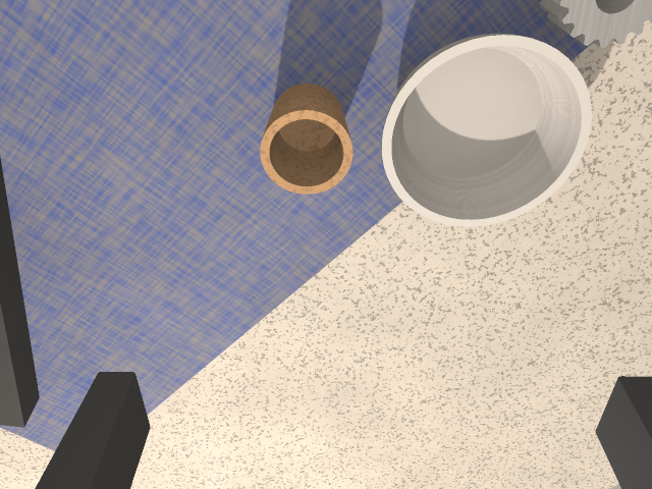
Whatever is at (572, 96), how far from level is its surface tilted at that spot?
77 degrees
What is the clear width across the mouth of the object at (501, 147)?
2.7 inches
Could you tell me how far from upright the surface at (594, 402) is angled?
90 degrees
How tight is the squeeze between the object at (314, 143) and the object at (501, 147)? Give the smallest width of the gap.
0.5 inches
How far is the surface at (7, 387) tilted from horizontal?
0 degrees
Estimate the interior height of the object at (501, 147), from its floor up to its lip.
0.9 inches
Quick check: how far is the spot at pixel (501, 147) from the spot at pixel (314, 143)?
3.1 inches
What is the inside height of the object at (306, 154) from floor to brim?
1.0 inches
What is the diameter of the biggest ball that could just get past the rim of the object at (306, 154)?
1.1 inches
